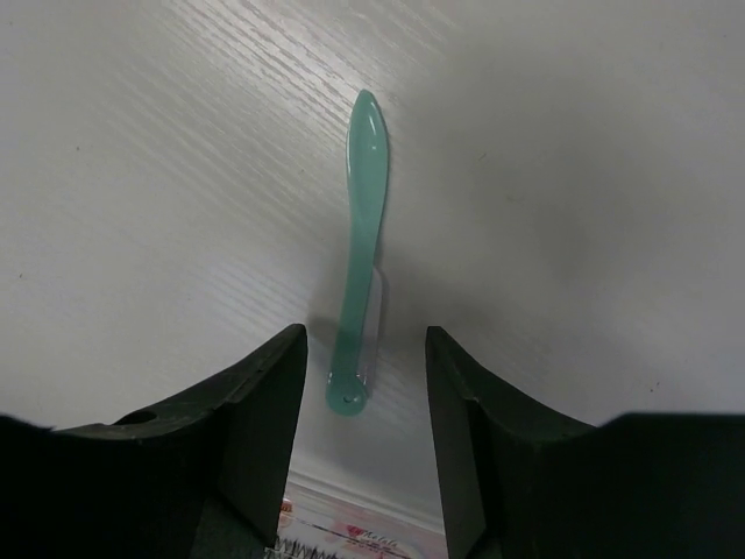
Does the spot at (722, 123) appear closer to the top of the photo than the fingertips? yes
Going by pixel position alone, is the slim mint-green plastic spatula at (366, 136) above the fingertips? yes
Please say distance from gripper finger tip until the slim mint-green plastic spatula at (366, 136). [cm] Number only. 6.2
